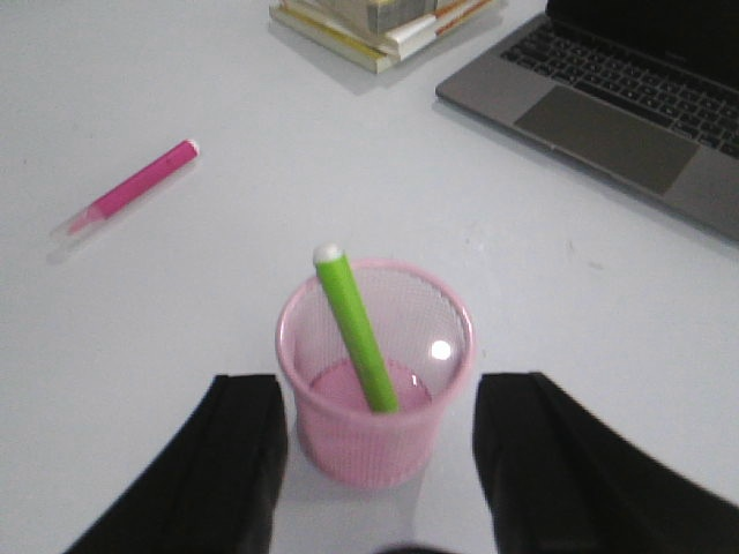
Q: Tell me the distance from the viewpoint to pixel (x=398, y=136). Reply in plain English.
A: It's roughly 19.5 in from the lens.
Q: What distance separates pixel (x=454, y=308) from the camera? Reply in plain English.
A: I'd say 10.5 in.
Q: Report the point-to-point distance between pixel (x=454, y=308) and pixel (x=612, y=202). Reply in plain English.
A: About 10.0 in.
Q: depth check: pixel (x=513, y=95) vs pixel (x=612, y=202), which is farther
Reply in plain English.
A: That would be pixel (x=513, y=95).
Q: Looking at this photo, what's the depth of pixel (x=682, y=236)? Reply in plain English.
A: Roughly 17.1 in from the viewpoint.
